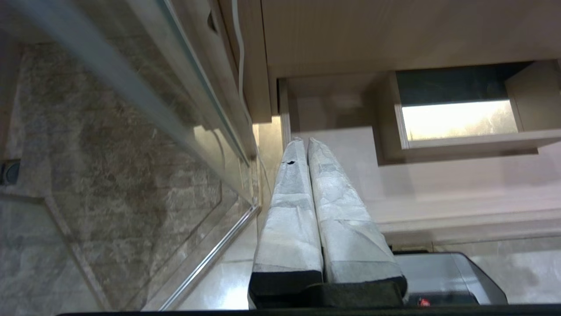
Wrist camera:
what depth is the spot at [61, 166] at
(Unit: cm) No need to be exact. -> Approximately 96 cm.
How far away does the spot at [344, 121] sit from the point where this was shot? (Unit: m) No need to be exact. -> Approximately 0.76 m.
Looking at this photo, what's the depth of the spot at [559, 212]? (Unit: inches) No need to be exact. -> Approximately 24 in.
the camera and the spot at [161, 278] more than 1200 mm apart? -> No.
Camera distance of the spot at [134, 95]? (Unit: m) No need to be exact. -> Approximately 0.20 m.
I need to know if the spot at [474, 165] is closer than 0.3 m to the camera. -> No.
